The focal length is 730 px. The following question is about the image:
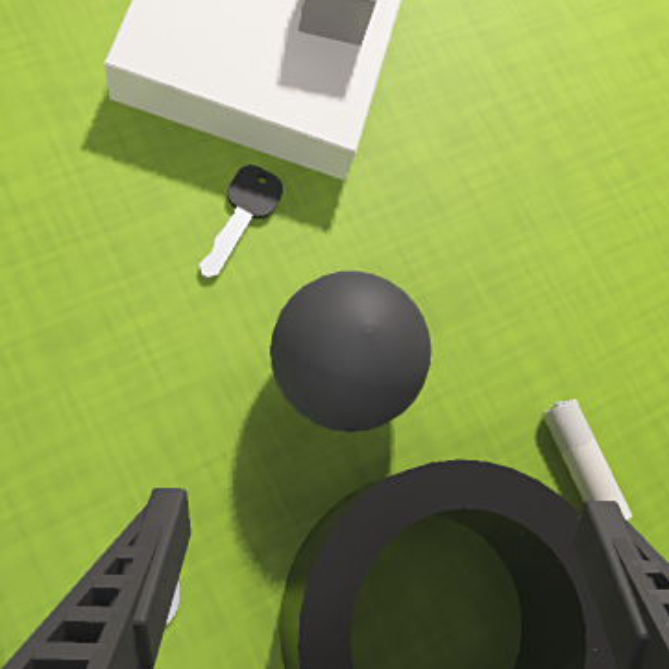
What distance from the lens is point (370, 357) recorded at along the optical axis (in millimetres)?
231

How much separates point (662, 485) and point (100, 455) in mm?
222

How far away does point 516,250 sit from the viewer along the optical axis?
0.316 meters

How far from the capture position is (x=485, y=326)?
0.303 m

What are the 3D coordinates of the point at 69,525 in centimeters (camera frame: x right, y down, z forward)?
(-9.1, 6.6, 25.3)

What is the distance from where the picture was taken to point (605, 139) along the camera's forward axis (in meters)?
0.341

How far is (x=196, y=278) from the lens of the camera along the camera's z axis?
28.6 centimetres

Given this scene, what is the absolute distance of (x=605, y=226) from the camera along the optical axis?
32.8 cm

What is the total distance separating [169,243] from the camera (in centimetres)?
28.8

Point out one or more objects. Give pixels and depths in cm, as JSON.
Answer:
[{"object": "battery", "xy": [583, 455], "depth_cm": 28.1}, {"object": "key", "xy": [248, 207], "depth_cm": 29.4}, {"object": "box", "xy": [243, 26], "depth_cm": 29.3}, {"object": "ball", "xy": [350, 352], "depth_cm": 23.1}]

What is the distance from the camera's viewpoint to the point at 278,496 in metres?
0.269

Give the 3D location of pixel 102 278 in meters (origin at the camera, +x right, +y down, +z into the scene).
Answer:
(-0.087, -0.021, 0.279)
